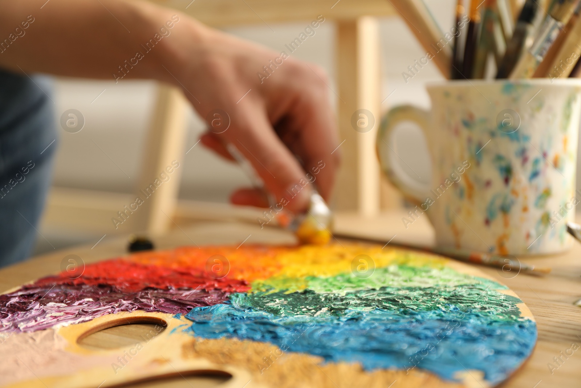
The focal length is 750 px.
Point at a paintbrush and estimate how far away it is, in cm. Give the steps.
Position in the image: (463, 256)
Opposite edges: (333, 235), (549, 270)
Size in the image = √((549 − 333)² + (270 − 235)²) = 219 px
Real size ≈ 19.0 cm
Depth = focal length × real size / size in the image = 750 × 19.0 / 219 = 65.1 cm
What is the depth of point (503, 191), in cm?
66.4
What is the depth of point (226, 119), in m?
0.694
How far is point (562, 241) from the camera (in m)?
0.682
